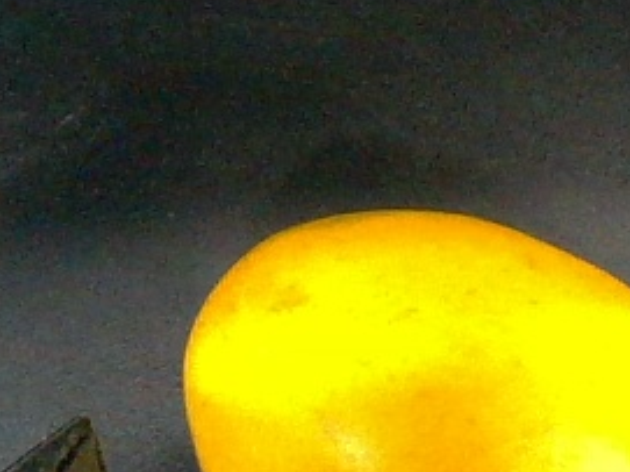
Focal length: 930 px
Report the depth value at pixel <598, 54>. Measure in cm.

The depth is 14.7 cm.

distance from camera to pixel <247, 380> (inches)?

Close to 3.7 in.

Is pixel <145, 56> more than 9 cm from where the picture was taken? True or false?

true

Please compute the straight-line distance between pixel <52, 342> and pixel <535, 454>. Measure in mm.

87 mm

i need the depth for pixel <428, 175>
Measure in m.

0.145 m.

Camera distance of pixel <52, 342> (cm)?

14.5 cm, roughly.

